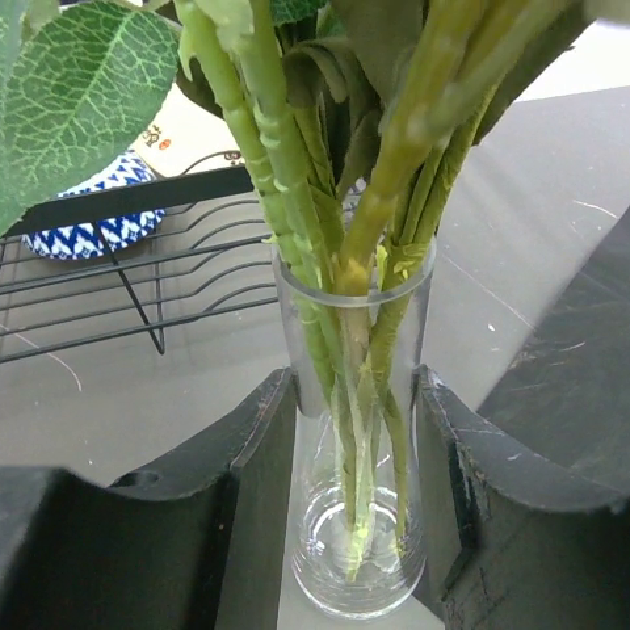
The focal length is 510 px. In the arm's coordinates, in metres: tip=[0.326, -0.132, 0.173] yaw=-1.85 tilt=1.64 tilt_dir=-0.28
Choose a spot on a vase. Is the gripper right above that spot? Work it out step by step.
Vase: pixel (349, 580)
Where the gripper would land: (361, 564)
Gap right in the picture ≈ -0.005 m
Gap up in the picture ≈ -0.014 m
Picture right, in the arm's axes = (cos(yaw), sin(yaw)) = (cos(-1.85), sin(-1.85)) = (-0.276, -0.961)
Picture up, in the arm's axes = (-sin(yaw), cos(yaw)) = (0.961, -0.276)
Move = gap right × picture right + gap up × picture up = -0.005 × (-0.276, -0.961) + (-0.014) × (0.961, -0.276) = (-0.012, 0.009) m
Target = tip + move = (0.326, -0.132) + (-0.012, 0.009) = (0.314, -0.123) m
Length of the move = √((-0.012)² + 0.009²) = 0.015 m
Lined up (within 0.02 m)? 0.015 < 0.02, so yes
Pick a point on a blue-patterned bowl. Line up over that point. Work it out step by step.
Blue-patterned bowl: pixel (78, 242)
Where the gripper would land: (361, 564)
Gap right in the picture ≈ -0.209 m
Gap up in the picture ≈ 0.211 m
Picture right, in the arm's axes = (cos(yaw), sin(yaw)) = (cos(-1.85), sin(-1.85)) = (-0.276, -0.961)
Picture up, in the arm's axes = (-sin(yaw), cos(yaw)) = (0.961, -0.276)
Move = gap right × picture right + gap up × picture up = -0.209 × (-0.276, -0.961) + 0.211 × (0.961, -0.276) = (0.260, 0.143) m
Target = tip + move = (0.326, -0.132) + (0.260, 0.143) = (0.586, 0.011) m
Length of the move = √(0.260² + 0.143²) = 0.297 m
Lined up already (within 0.02 m)? 0.297 ≥ 0.02, so no
